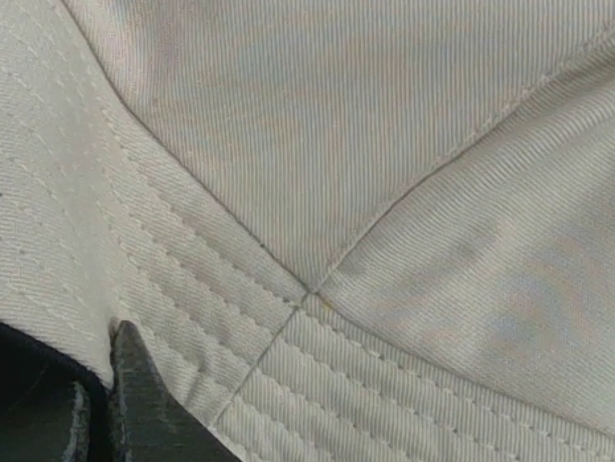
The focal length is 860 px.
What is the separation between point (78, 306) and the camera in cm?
12.4

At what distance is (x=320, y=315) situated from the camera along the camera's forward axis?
0.15 m

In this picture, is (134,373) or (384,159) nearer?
(134,373)

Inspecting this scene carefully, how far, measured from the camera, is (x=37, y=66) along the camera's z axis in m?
0.13

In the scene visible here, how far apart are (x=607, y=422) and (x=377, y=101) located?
0.06 metres

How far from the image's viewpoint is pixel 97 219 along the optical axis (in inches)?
5.47

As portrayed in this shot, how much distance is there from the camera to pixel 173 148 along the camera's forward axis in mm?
146

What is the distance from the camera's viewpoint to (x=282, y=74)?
143mm

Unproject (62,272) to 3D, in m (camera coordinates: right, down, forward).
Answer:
(-0.036, 0.006, 0.123)

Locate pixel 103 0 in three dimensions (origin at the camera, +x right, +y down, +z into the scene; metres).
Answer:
(-0.034, -0.038, 0.138)

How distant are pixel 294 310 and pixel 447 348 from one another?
2.5 cm

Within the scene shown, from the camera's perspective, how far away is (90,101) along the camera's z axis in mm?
137

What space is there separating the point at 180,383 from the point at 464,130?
63 mm

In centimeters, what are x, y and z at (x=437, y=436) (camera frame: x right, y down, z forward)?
(2.0, 3.3, 14.7)

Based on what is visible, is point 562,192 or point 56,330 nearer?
point 56,330

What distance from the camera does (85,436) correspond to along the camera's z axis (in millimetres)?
95

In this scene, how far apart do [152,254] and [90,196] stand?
0.02 metres

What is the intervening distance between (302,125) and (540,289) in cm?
4.7

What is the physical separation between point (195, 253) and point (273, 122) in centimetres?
2.6

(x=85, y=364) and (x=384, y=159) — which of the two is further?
(x=384, y=159)

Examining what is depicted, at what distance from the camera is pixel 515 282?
5.93 inches
